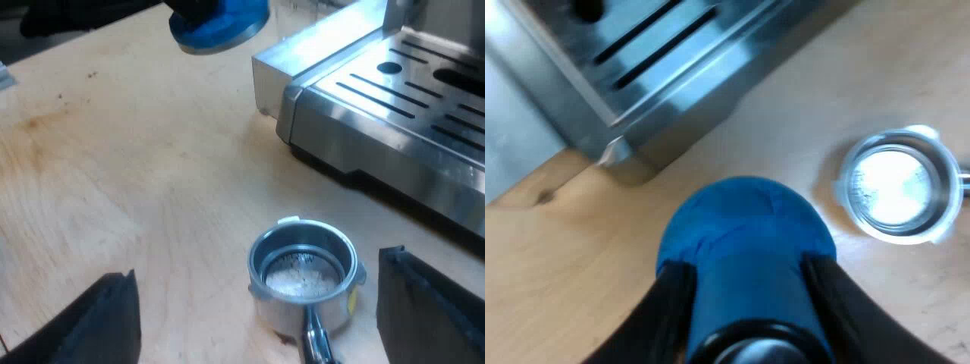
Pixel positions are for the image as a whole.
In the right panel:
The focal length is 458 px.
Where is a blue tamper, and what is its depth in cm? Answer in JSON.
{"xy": [747, 228], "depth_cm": 11.2}
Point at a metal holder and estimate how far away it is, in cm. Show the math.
Location: (898, 185)
Edges: (859, 228), (947, 148)
Size in pixels = sqrt((947 - 859)^2 + (228 - 148)^2) = 119 px
True size ≈ 6.0 cm
Distance from the camera = focal length * true size / size in pixels = 458 * 6.0 / 119 = 23.1 cm
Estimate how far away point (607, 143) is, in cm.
22.7
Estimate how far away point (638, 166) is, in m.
0.244
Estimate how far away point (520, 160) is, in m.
0.230
